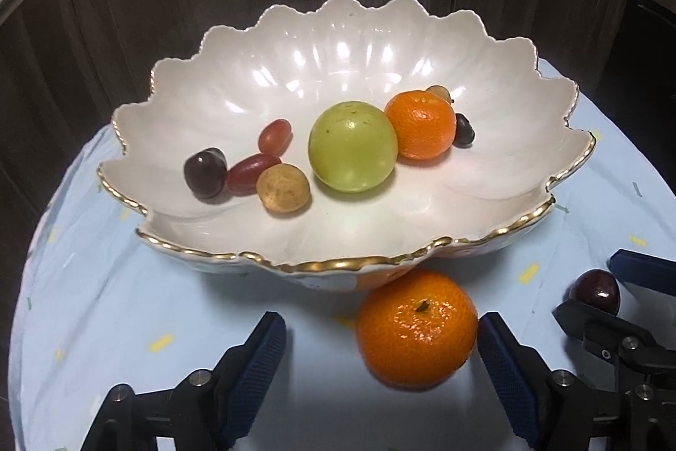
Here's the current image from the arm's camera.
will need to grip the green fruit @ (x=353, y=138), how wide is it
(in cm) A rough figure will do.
5 centimeters
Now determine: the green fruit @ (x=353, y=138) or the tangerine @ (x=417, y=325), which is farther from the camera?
The green fruit
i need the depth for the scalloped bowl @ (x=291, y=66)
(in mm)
236 millimeters
